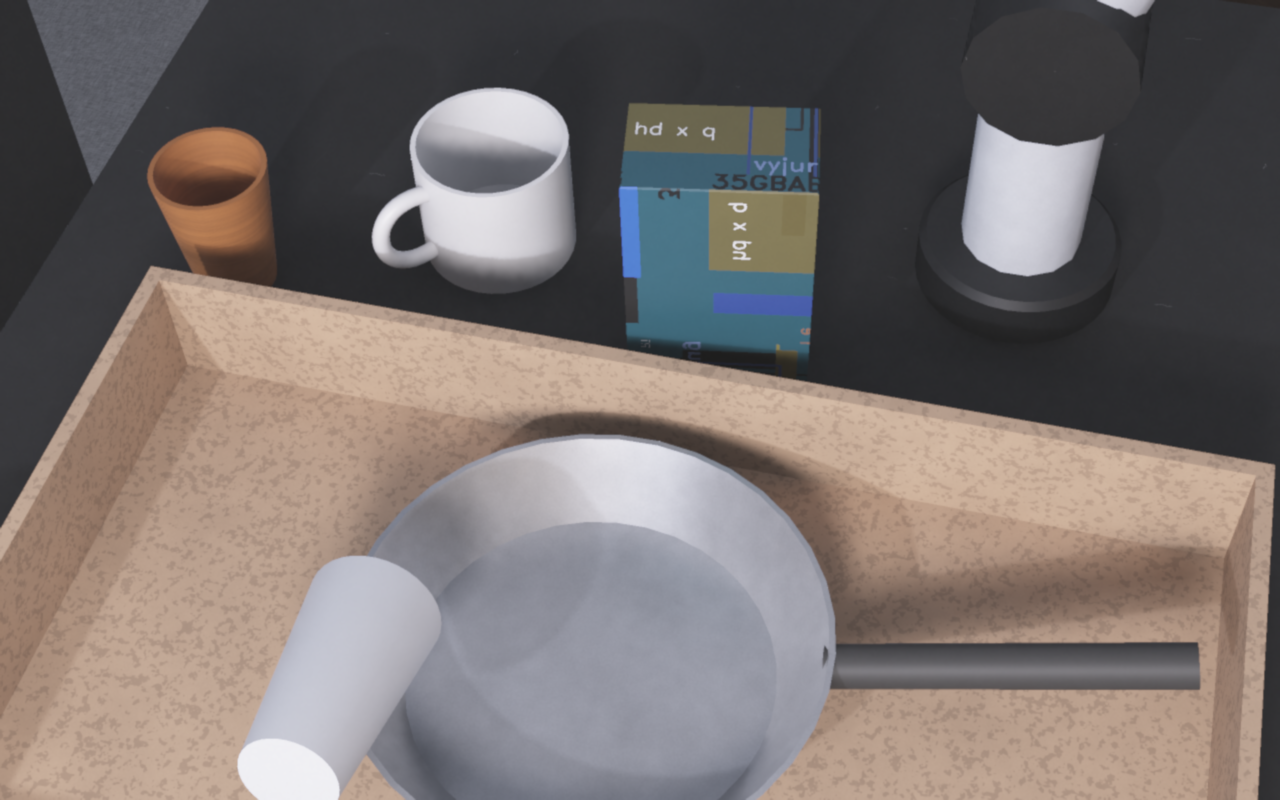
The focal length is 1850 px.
- In this picture, how far from the camera is the pan at column 651, row 633? Round it.
- 0.94 metres
- Which one is closer to the lens, the spot at column 959, row 214 or the cup at column 338, row 678, in this image?
- the cup at column 338, row 678
- I'd like to know the distance between the box at column 721, row 234 and the pan at column 651, row 633. Round it.
- 0.20 metres
- What's the z-distance of the spot at column 1043, row 149 from the camera? Round it.
- 0.97 metres
- Tell me how far into the scene the box at column 721, row 234 sits, measured from the camera. Round it.
- 0.92 metres
- What depth does the camera see the spot at column 375, row 634 at? Round it.
- 0.82 metres
- Relative to the camera, is the spot at column 706, row 21 farther off than the spot at column 863, row 711? Yes or no?
- yes
